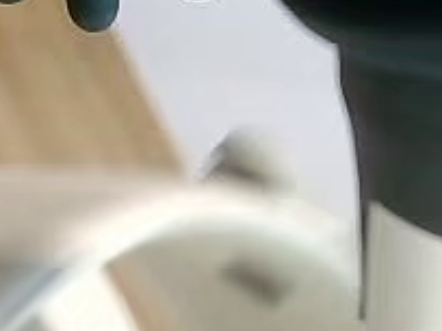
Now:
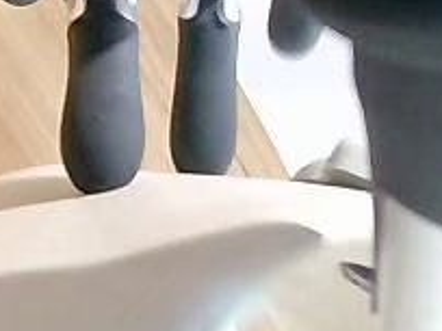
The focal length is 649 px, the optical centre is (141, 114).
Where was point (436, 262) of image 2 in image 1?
on the gripper
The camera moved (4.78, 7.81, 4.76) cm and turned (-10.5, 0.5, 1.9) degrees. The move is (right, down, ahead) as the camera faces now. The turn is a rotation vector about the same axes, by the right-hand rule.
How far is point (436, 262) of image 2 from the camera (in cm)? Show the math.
Same point in image 1: it moves with the camera, so can't triangulate
Depth ~ 6.6 cm
